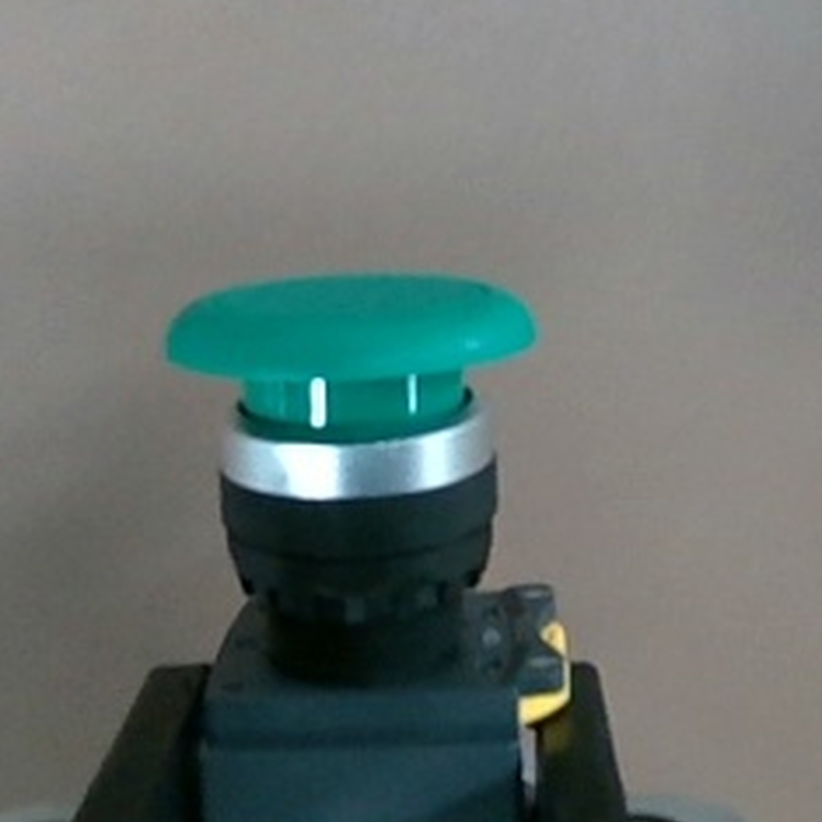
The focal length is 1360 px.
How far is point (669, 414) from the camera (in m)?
0.310
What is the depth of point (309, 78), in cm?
29.7
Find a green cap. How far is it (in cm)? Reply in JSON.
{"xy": [351, 323], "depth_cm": 13.8}
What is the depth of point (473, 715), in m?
0.136
